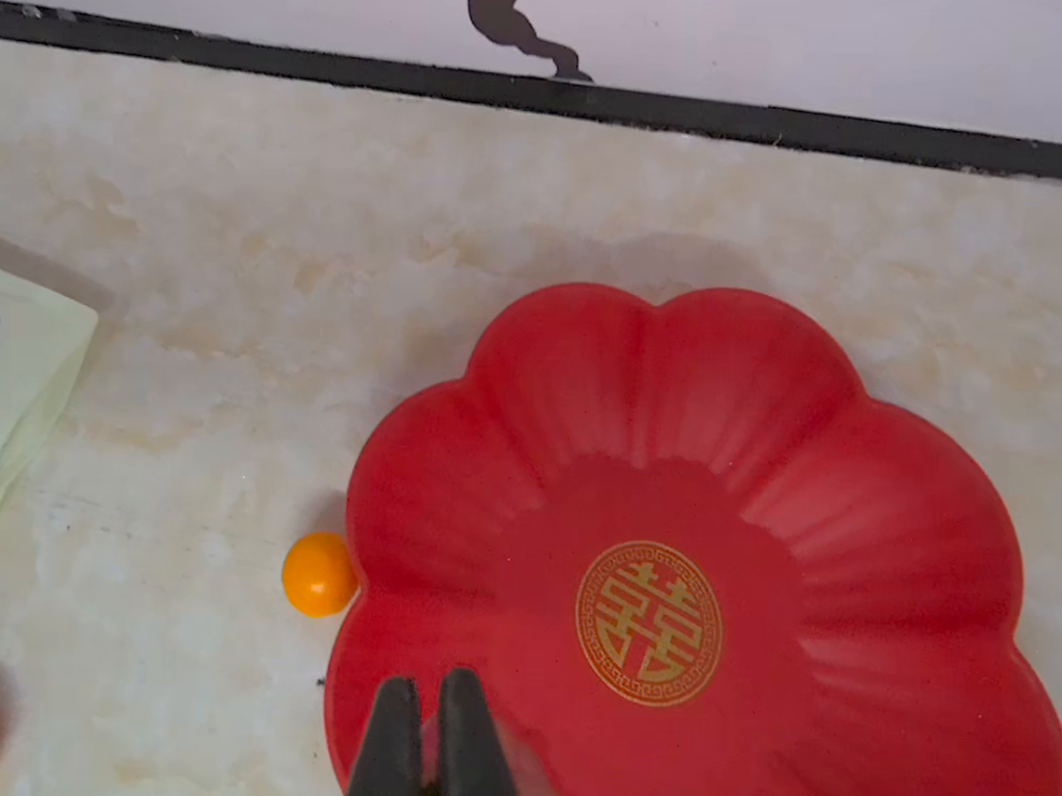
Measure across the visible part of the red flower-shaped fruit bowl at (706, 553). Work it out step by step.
Physical span ≈ 23.5 cm
Opposite edges: (340, 631), (1012, 631)
Span in pixels = 1012 − 340 = 672 px
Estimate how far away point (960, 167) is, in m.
0.394
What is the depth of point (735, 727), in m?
0.285
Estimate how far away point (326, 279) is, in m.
0.382
